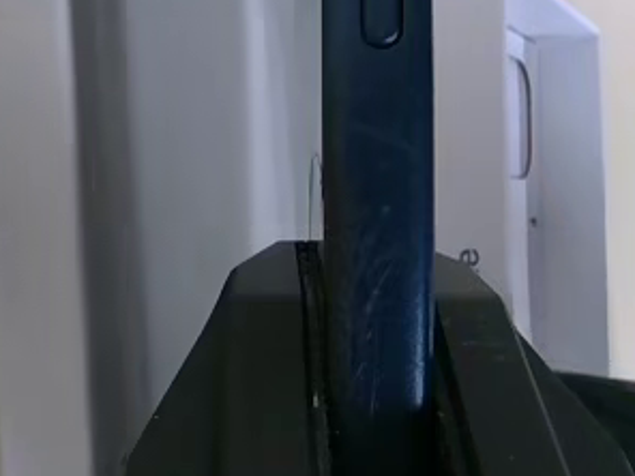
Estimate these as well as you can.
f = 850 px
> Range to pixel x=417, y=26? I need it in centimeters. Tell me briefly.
From the viewpoint of this photo, pixel x=417, y=26 is 6.9 cm away.
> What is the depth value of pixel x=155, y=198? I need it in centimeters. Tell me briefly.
The camera sees pixel x=155, y=198 at a depth of 15.6 cm.
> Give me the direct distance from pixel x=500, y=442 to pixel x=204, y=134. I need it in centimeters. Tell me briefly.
Pixel x=500, y=442 and pixel x=204, y=134 are 11.8 cm apart.
